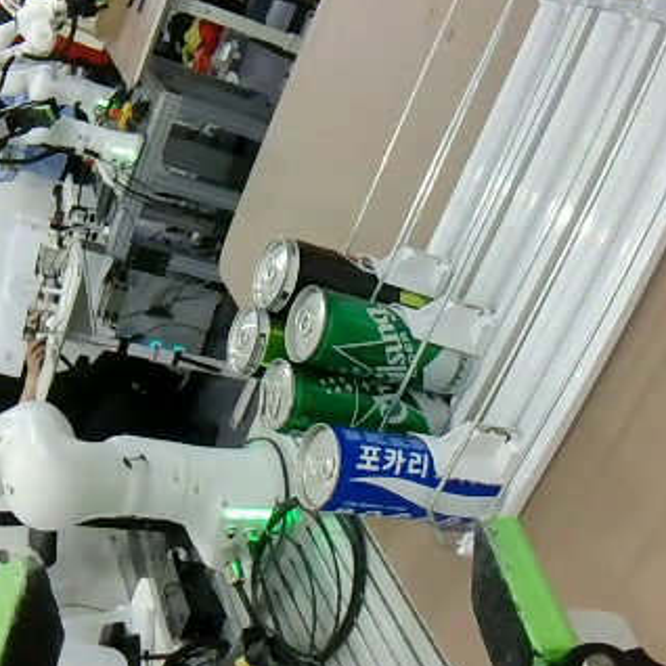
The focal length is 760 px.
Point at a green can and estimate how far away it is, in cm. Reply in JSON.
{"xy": [342, 336], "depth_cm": 48.4}
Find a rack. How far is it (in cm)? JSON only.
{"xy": [602, 122], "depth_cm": 47.6}
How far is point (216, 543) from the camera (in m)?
1.062
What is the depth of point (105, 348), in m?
3.262
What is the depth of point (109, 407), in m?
3.245
